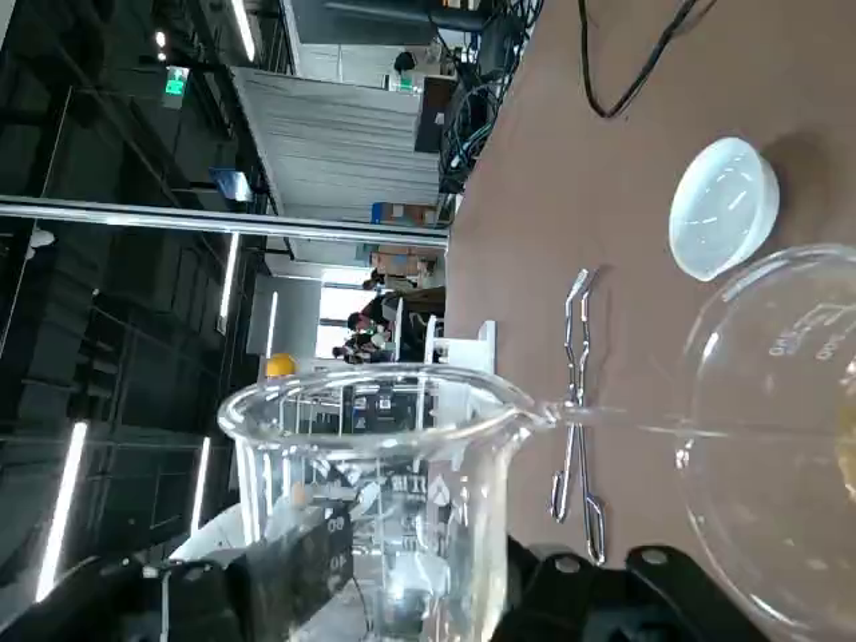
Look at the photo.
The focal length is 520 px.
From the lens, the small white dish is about 25.1 cm away.
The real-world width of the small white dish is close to 6.4 cm.
